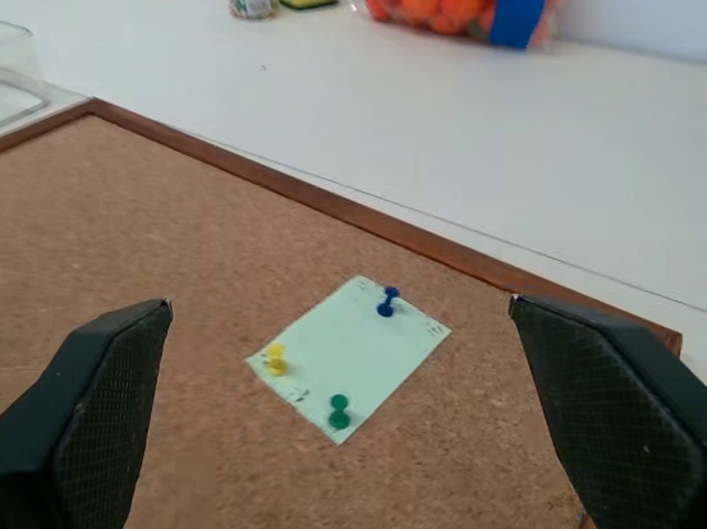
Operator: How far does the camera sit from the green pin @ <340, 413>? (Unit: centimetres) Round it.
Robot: 18 cm.
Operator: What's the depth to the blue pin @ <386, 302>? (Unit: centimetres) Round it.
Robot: 22 cm.
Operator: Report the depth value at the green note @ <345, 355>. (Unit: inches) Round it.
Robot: 8 in.
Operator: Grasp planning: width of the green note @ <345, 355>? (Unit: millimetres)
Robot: 50 mm.
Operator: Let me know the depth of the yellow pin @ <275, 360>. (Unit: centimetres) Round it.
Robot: 20 cm.
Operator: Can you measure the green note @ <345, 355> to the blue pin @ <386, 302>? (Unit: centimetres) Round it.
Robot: 3 cm.
